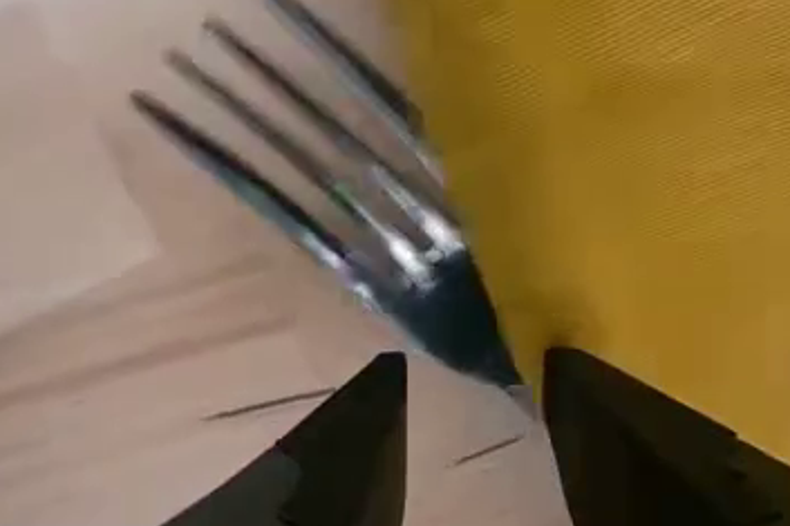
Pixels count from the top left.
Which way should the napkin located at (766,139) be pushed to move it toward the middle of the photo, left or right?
left

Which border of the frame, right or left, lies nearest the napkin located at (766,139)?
right

